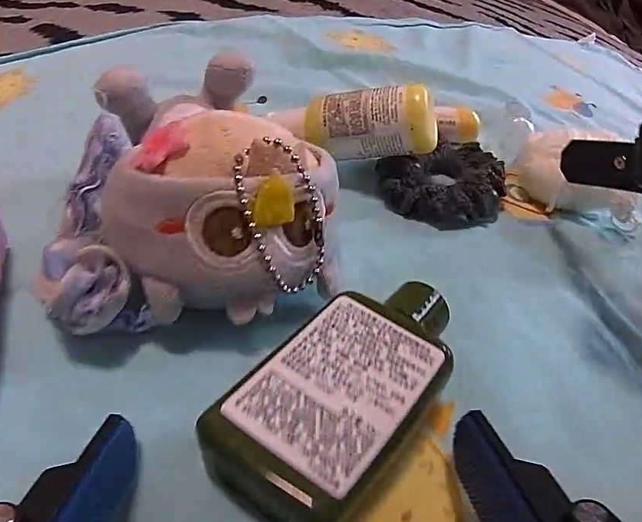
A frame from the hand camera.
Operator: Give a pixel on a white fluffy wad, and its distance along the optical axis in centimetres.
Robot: (543, 157), 20.8 cm
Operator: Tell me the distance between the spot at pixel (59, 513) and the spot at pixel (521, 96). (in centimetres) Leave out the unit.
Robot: 37.0
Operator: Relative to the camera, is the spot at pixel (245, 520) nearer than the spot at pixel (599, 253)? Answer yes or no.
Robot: Yes
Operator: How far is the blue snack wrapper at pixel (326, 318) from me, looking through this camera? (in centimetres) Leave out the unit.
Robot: No blue snack wrapper in this image
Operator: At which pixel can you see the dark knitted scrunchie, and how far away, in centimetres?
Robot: (439, 180), 21.0 cm
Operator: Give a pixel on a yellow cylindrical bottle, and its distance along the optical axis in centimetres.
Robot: (374, 119), 18.7 cm
